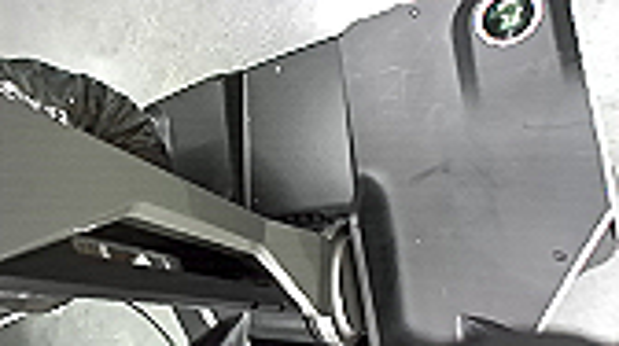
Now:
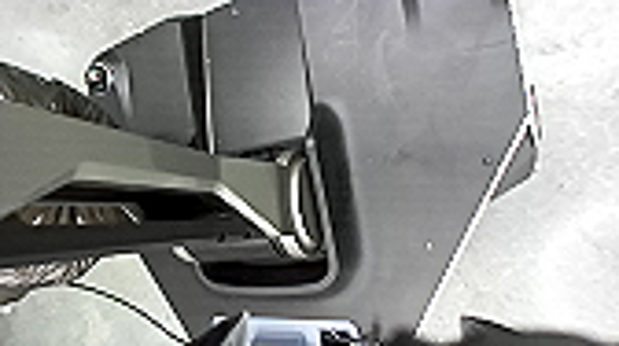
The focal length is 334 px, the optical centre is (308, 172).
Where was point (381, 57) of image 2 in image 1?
[433, 130]
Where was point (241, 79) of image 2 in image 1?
[281, 138]
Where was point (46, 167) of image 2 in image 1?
moved
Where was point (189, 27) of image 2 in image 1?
[231, 86]
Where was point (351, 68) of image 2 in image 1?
[400, 140]
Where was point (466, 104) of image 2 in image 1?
[532, 189]
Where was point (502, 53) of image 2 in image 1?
[578, 136]
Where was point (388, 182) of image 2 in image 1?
[441, 268]
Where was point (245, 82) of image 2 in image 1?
[284, 142]
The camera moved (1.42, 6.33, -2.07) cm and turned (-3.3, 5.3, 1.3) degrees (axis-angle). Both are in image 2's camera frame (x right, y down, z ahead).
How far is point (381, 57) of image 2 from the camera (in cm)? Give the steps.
Same point in image 1: (433, 130)
Lens distortion: small
With the camera's turn undone = (433, 130) rotated by (3.3, -5.3, -1.3) degrees = (399, 109)
Parallax in y = 109 - 57 = 52 px
Pixels from centre = 109 - 172 = -63 px
Depth = (focal length · move down - pixels from centre · move ahead) / parallax = (334 · 6.33 - (-63) · (-2.07)) / 52 = (2114.22 - 130.41) / 52 = 1983.81 / 52 = 38.2 cm
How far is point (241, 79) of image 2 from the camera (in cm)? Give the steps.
Same point in image 1: (281, 138)
Lens distortion: small
With the camera's turn undone = (281, 138) rotated by (3.3, -5.3, -1.3) degrees = (248, 119)
Parallax in y = 119 - 79 = 40 px
Pixels from centre = 119 - 172 = -53 px
Depth = (focal length · move down - pixels from centre · move ahead) / parallax = (334 · 6.33 - (-53) · (-2.07)) / 40 = (2114.22 - 109.71) / 40 = 2004.51 / 40 = 50.1 cm
